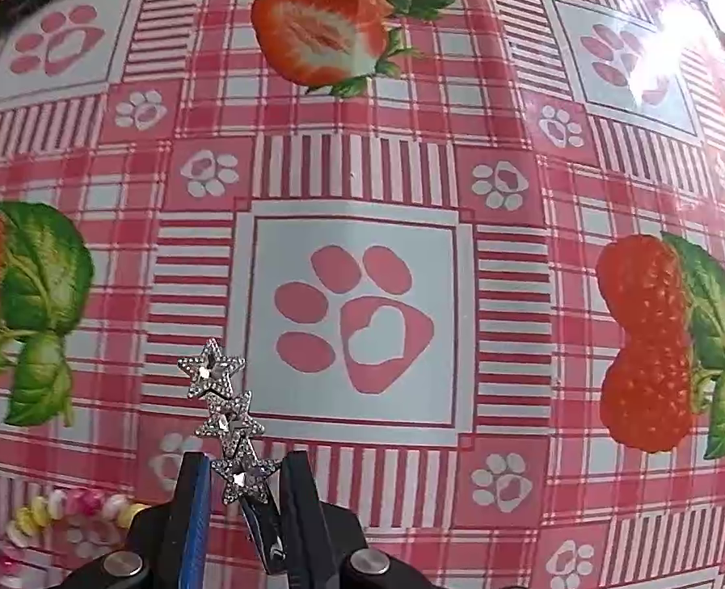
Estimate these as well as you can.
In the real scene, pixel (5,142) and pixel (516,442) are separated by 0.217 m, point to point.
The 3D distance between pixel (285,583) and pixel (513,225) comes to 0.133 m.
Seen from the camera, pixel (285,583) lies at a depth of 0.128 m.
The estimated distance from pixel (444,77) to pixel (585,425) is 0.129 m.
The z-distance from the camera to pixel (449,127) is 0.167 m.
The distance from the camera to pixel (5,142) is 0.155 m.
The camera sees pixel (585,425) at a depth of 0.147 m.
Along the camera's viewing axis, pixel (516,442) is 0.144 m out.
